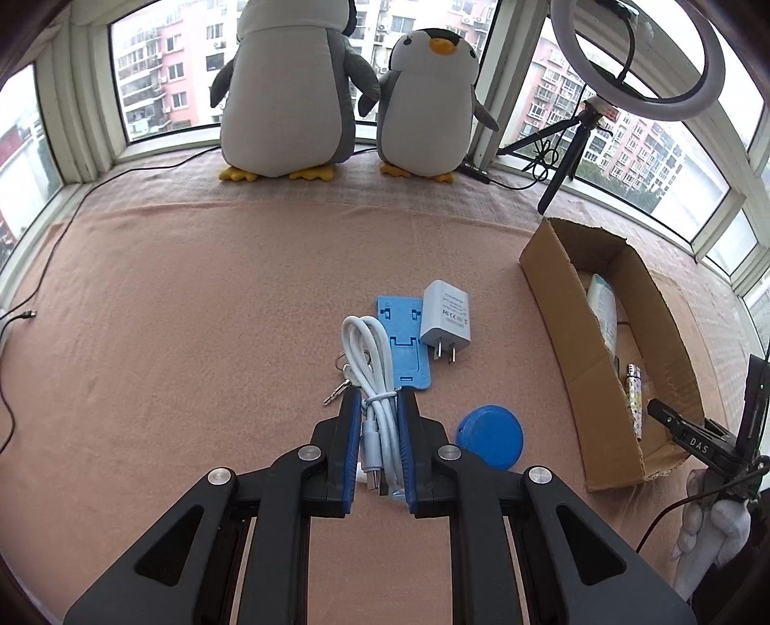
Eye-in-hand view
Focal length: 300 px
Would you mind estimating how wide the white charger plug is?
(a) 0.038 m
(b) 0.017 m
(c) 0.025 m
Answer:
a
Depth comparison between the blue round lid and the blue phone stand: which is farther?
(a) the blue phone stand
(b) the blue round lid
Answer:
a
